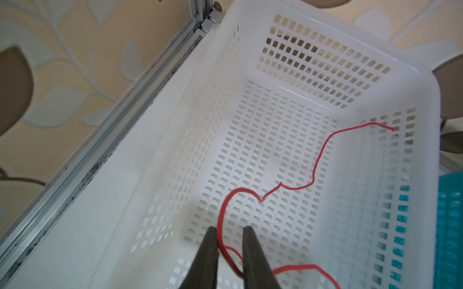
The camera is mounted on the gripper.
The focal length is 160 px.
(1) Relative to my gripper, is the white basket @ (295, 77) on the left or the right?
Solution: right
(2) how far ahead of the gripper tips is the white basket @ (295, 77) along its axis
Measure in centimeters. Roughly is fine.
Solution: 22 cm
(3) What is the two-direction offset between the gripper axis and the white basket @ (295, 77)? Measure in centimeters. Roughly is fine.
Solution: 11 cm to the right, 6 cm up
